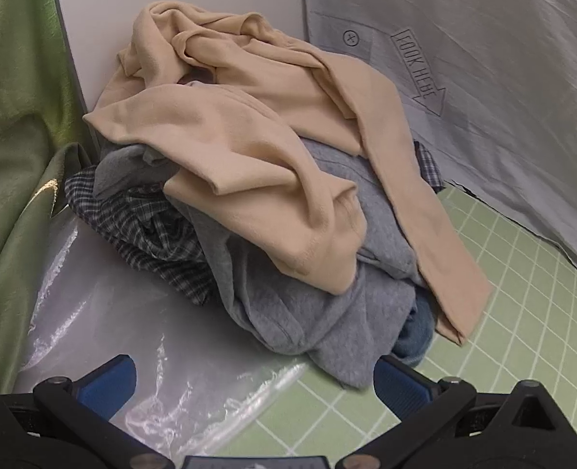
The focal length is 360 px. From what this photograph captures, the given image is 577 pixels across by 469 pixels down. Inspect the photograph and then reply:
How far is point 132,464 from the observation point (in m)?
0.052

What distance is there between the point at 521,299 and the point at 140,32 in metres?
0.471

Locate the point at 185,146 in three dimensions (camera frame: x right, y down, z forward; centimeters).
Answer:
(-6.0, -5.4, 20.7)

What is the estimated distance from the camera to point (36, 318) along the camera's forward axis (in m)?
0.252

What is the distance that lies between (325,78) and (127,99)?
0.170 m

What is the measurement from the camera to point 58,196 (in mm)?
312

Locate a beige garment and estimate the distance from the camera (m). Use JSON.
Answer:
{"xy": [255, 148], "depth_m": 0.232}

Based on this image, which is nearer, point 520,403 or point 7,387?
point 520,403

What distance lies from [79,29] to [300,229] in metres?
0.289

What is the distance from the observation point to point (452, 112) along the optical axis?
480 mm

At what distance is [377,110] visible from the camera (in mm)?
329

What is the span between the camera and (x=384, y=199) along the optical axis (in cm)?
31.2

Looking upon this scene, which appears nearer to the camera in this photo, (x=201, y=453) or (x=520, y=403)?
(x=520, y=403)

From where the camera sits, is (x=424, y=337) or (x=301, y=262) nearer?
(x=301, y=262)

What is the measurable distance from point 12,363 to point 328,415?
0.841 feet

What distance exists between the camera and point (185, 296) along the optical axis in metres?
0.293

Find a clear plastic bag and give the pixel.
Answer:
(139, 347)

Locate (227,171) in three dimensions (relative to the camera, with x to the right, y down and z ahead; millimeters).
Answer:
(-34, -35, 198)

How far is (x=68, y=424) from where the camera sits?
0.199ft
